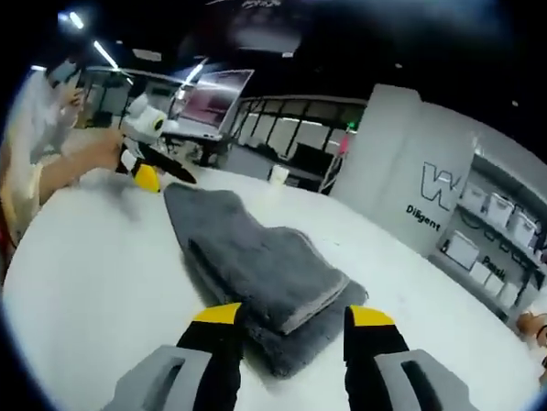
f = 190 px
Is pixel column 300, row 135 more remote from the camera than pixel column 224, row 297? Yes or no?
Yes
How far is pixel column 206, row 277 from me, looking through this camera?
Approximately 0.172 m
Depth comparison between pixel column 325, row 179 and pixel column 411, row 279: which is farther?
Pixel column 325, row 179
